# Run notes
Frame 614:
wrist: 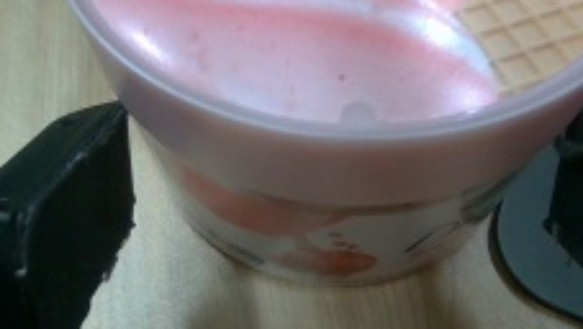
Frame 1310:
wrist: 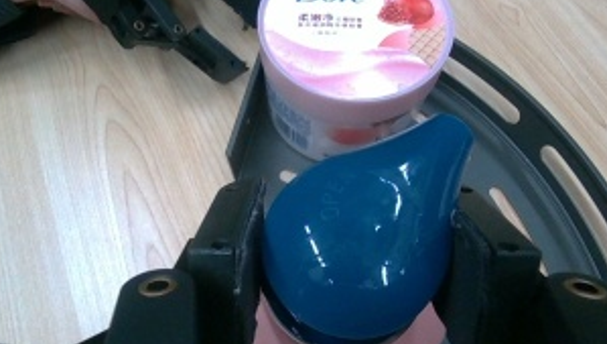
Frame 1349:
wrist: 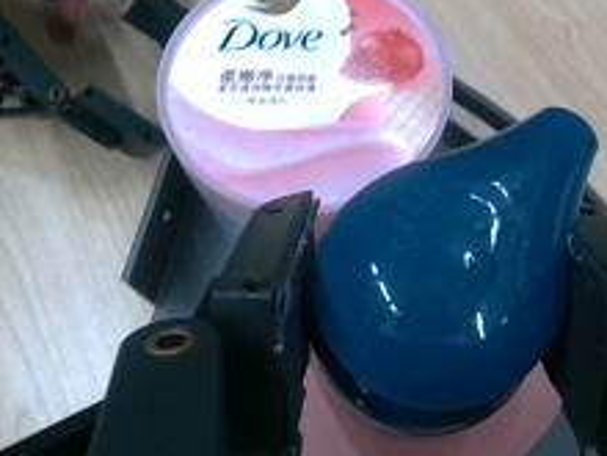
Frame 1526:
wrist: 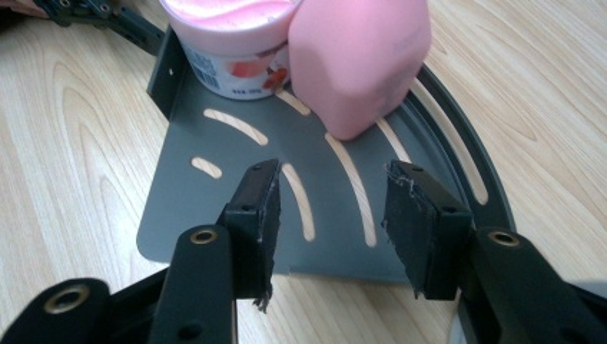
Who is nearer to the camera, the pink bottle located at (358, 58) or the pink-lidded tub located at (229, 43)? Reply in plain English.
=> For the pink bottle located at (358, 58) versus the pink-lidded tub located at (229, 43), closer to the camera is the pink bottle.
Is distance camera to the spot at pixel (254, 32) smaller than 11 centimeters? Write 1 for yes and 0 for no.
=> 0
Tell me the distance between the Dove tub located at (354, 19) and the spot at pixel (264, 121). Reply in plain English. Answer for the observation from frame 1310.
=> Measured in 3D, the distance from the Dove tub located at (354, 19) to the spot at pixel (264, 121) is 8.6 centimeters.
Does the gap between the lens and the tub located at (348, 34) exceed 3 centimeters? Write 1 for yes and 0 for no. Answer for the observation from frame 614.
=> 1
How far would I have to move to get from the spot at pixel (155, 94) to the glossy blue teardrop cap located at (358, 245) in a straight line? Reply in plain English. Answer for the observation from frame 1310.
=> The actual distance between the spot at pixel (155, 94) and the glossy blue teardrop cap located at (358, 245) is close to 23.8 centimeters.
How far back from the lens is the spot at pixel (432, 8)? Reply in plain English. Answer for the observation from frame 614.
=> The distance from the camera to the spot at pixel (432, 8) comes out to 6.7 centimeters.
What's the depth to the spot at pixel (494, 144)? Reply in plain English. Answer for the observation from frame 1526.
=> The camera depth at the spot at pixel (494, 144) is 23.2 centimeters.
